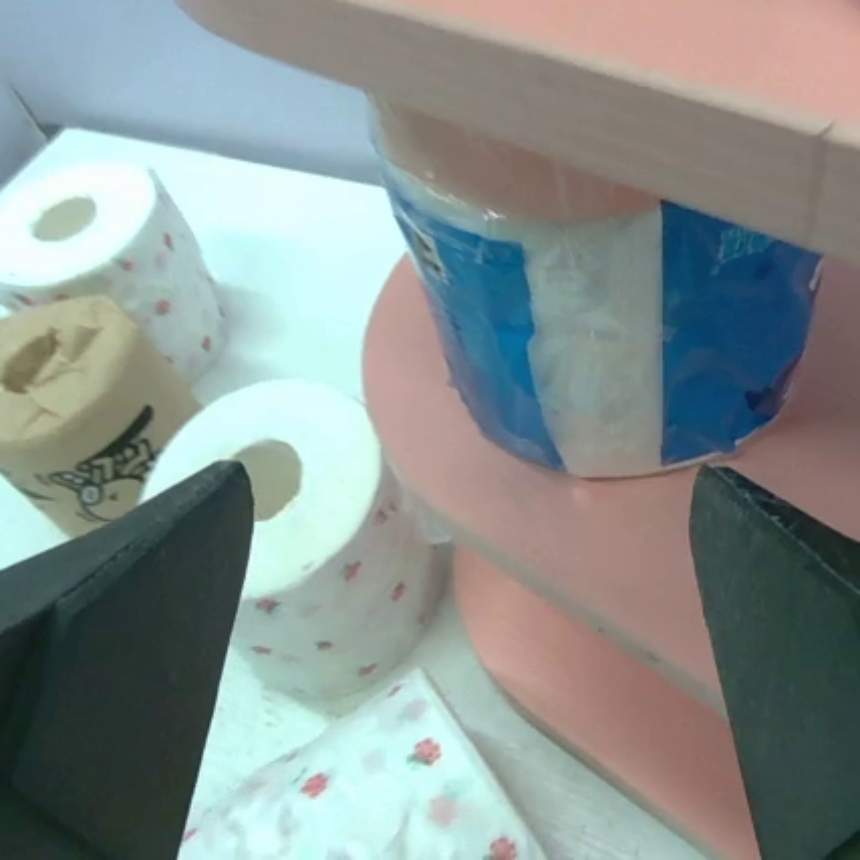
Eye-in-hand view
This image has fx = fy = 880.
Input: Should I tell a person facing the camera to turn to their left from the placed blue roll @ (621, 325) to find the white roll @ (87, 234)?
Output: No.
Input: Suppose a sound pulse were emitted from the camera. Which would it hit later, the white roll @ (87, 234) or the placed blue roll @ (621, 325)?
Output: The white roll.
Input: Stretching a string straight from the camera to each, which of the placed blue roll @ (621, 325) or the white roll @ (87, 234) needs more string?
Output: The white roll.
